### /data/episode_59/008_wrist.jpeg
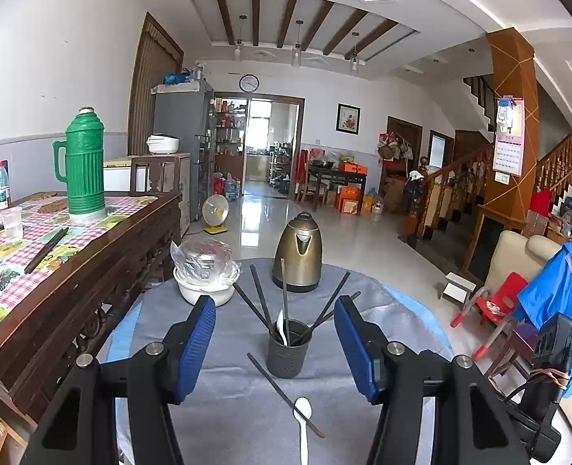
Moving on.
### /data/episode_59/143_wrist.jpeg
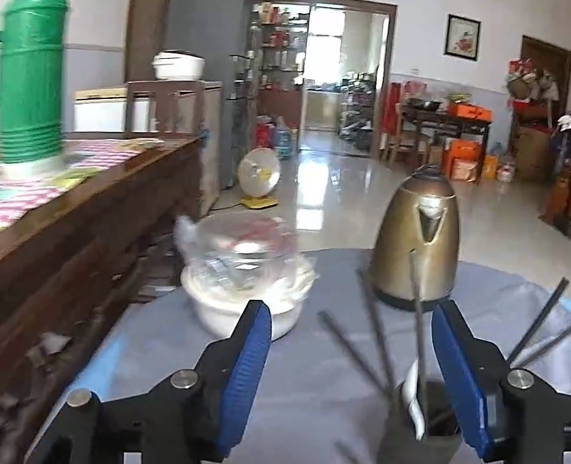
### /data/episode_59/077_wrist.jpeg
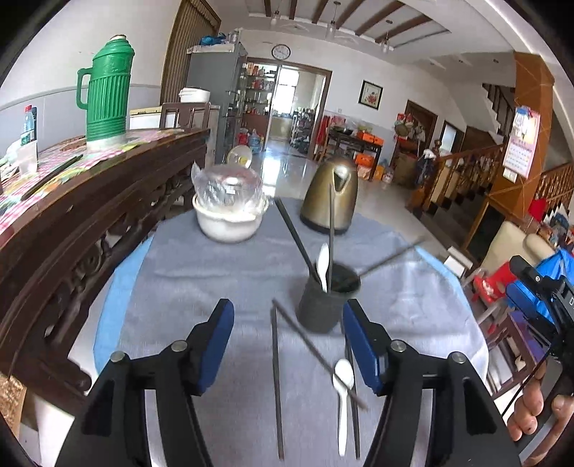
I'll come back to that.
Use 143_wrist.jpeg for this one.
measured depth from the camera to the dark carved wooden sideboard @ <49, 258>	14 inches.
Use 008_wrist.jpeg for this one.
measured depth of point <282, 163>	190 inches.
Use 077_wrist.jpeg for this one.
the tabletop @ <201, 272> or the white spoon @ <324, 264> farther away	The tabletop.
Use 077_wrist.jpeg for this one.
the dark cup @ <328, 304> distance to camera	12 inches.
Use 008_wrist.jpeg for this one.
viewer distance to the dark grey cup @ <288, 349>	16 inches.
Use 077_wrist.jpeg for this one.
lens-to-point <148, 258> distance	15 inches.
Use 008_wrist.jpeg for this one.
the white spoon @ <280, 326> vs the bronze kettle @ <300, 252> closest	The white spoon.
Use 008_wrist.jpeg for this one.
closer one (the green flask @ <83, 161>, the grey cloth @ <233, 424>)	The grey cloth.
